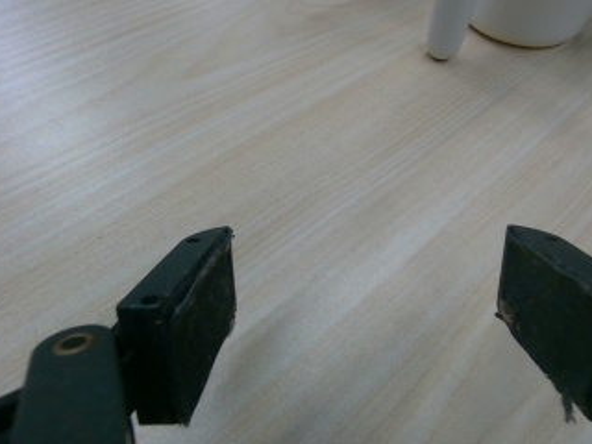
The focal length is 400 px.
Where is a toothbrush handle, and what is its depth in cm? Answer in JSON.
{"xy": [448, 28], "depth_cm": 19.2}
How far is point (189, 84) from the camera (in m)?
0.185
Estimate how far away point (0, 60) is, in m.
0.185
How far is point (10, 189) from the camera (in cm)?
14.4
